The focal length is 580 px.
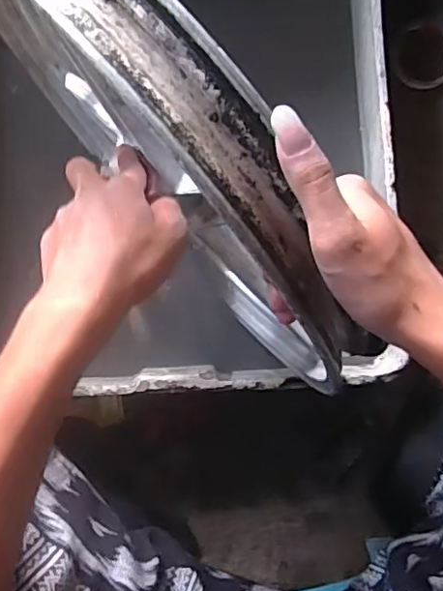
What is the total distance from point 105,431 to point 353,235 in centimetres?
50.3

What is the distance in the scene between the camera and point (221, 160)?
288 mm

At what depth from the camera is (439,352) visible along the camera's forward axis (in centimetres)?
27.5

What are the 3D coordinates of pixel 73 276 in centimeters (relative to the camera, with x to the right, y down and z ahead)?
(-8.5, -1.1, 33.0)

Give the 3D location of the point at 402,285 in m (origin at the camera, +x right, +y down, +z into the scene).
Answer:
(0.087, -0.005, 0.277)

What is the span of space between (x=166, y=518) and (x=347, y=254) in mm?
528

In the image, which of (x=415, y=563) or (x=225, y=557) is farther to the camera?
(x=225, y=557)

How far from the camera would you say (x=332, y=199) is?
273mm

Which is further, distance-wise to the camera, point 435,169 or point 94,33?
point 435,169

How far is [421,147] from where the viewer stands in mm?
715

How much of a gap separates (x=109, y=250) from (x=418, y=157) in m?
0.514

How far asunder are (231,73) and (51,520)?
0.322 metres

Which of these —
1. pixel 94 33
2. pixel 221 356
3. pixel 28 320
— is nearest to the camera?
pixel 94 33

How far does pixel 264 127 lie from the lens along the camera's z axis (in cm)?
27.7

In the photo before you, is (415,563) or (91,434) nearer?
(415,563)

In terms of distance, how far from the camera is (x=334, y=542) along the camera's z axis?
70.2 centimetres

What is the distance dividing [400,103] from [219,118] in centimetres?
50.5

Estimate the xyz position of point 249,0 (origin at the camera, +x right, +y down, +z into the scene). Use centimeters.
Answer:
(4.2, -44.4, 84.1)

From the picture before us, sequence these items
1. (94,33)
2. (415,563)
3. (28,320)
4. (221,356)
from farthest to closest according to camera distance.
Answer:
(221,356) > (415,563) > (28,320) > (94,33)

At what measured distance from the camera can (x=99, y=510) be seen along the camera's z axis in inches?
18.24

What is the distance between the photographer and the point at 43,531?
0.400 meters

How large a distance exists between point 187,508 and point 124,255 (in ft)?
1.539

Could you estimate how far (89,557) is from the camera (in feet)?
1.374
